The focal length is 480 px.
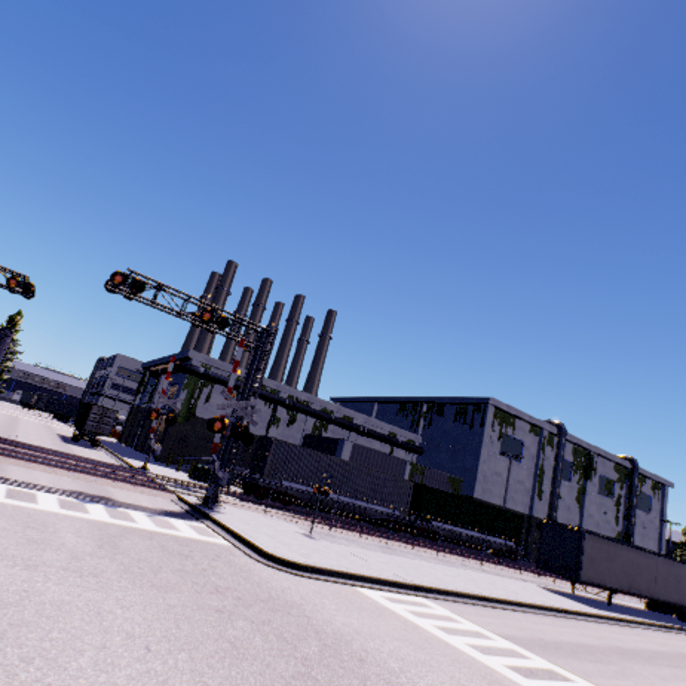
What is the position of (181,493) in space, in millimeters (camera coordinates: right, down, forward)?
(-7851, 7389, 22544)

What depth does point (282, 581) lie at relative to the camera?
12128 millimetres

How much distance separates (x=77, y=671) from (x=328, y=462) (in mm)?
27895

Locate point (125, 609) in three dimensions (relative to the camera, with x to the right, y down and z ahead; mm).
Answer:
(-3402, 4178, 7214)

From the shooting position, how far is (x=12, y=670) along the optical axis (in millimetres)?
4737

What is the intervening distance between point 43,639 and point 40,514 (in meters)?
7.27

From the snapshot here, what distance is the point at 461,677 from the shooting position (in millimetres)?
8822

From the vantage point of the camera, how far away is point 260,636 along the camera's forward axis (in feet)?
25.7

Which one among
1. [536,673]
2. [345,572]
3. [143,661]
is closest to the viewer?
[143,661]

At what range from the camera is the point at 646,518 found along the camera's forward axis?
70534 mm

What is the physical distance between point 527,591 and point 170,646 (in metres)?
22.0

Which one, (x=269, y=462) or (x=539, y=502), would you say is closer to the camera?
(x=269, y=462)

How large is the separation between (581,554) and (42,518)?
27128 mm

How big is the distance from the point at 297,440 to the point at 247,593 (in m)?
41.3

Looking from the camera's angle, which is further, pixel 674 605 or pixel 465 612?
pixel 674 605

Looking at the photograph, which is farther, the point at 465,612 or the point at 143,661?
the point at 465,612

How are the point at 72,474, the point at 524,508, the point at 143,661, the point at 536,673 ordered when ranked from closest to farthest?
the point at 143,661 → the point at 536,673 → the point at 72,474 → the point at 524,508

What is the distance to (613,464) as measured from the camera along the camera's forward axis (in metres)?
67.3

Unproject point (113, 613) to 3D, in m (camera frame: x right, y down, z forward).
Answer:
(-3.44, 4.07, 6.91)

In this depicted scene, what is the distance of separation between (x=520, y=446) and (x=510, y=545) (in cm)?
1727

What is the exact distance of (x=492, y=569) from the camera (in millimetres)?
33353

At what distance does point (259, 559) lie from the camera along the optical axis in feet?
44.8

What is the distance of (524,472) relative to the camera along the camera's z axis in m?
56.4
